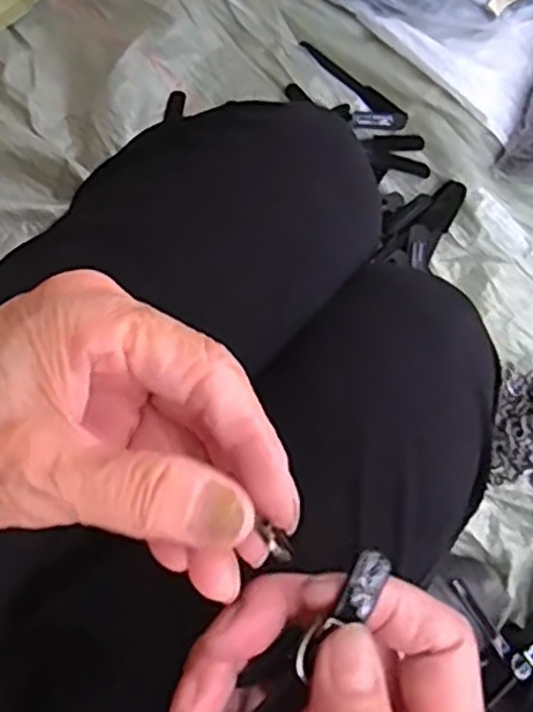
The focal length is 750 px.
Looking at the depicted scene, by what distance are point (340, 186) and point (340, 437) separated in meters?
0.10

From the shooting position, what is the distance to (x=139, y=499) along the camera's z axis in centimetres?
19.8

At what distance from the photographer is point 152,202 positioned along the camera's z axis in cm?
31.3

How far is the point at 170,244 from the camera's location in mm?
304

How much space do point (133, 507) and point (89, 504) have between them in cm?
1.1

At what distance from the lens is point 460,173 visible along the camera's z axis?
29.23 inches

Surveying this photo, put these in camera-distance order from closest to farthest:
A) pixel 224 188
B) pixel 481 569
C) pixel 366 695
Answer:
pixel 366 695, pixel 224 188, pixel 481 569

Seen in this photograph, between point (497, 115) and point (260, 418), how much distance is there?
64.0 centimetres

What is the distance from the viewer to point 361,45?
74.5 centimetres

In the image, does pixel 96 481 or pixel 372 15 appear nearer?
pixel 96 481

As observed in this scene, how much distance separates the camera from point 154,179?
319 mm

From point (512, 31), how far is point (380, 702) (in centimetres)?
72.0

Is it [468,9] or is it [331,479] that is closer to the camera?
[331,479]

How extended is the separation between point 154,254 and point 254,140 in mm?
67

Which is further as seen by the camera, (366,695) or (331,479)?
(331,479)

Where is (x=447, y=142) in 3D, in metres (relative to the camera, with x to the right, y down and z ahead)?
(0.183, -0.217, 0.741)

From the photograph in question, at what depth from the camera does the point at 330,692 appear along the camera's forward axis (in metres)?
0.22

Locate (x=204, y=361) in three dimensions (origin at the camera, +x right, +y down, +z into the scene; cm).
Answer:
(-1.8, 0.1, 21.6)

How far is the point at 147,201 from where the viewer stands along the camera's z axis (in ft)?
1.03

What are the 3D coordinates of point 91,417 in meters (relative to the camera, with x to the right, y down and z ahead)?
(-0.054, 0.018, 0.232)

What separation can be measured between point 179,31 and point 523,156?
373mm

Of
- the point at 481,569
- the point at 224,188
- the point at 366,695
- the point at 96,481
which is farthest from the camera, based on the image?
the point at 481,569

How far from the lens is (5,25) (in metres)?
0.72
